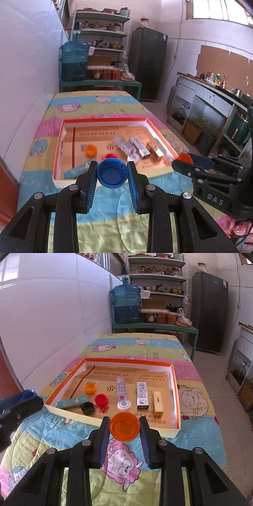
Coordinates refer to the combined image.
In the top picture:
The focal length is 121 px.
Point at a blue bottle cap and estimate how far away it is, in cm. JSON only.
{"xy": [112, 173], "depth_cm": 11.4}
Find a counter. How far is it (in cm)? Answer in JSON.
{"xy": [211, 97], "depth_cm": 90.3}
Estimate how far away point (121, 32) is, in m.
1.591
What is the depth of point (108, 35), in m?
1.712
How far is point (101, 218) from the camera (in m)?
0.176
